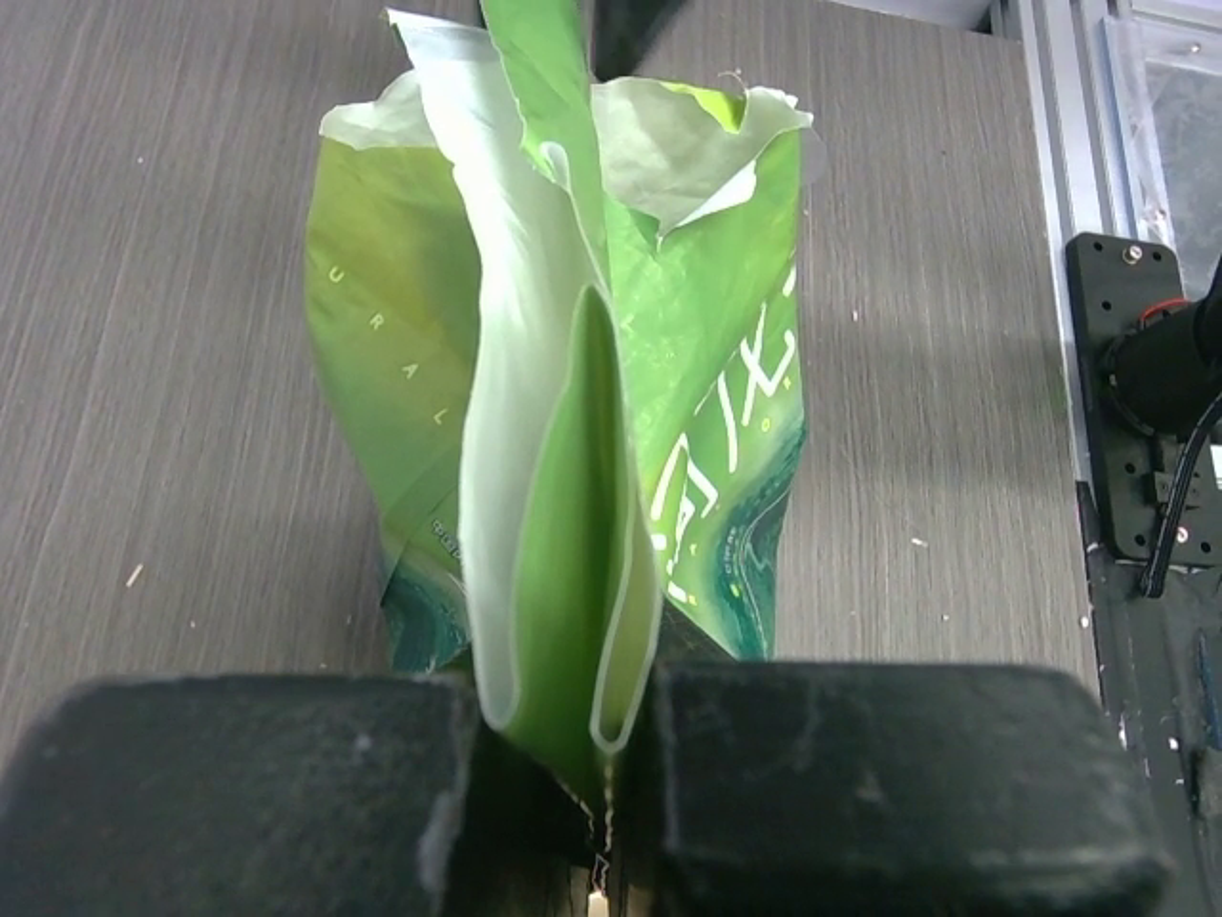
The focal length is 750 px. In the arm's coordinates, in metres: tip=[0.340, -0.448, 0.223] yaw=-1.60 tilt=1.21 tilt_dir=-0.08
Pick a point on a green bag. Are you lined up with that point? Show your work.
Green bag: at (548, 258)
Where the gripper would land if lowered straight down: (543, 646)
Offset right in the picture ≈ -0.014 m
Offset up in the picture ≈ 0.025 m
Picture right, in the arm's axes = (cos(yaw), sin(yaw)) = (cos(-1.60), sin(-1.60)) = (-0.029, -1.000)
Picture up, in the arm's axes = (-sin(yaw), cos(yaw)) = (1.000, -0.029)
Move = offset right × picture right + offset up × picture up = -0.014 × (-0.029, -1.000) + 0.025 × (1.000, -0.029) = (0.025, 0.013) m
Target = tip + move = (0.340, -0.448) + (0.025, 0.013) = (0.365, -0.435) m
Distance to move = √(0.025² + 0.013²) = 0.028 m
Lined up (within 0.02 m)? 0.028 ≥ 0.02, so no
